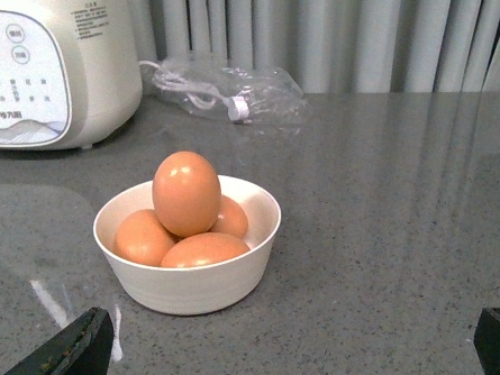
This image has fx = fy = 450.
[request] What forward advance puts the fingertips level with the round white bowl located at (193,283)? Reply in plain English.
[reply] Moving straight along its axis, the tool tip reaches the level of the round white bowl located at (193,283) after 12.2 cm.
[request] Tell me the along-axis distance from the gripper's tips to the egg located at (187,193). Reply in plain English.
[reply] The approach-axis offset between the TCP and the egg located at (187,193) is 16.2 cm.
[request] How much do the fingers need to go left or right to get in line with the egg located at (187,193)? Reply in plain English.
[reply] The left/right displacement of the egg located at (187,193) relative to the tool tip is 4.5 cm left.
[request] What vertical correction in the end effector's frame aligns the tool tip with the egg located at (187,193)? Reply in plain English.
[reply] The up/down move of the end effector in its own frame that lines it up with the egg located at (187,193) is 5.0 cm down.
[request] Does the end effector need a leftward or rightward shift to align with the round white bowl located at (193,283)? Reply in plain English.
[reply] With respect to the fingers, the round white bowl located at (193,283) is located on the left.
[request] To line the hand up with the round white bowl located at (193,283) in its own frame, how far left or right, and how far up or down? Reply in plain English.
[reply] Aligning the claw with the round white bowl located at (193,283) in gripper coordinates takes 3.9 cm left and 8.6 cm down.
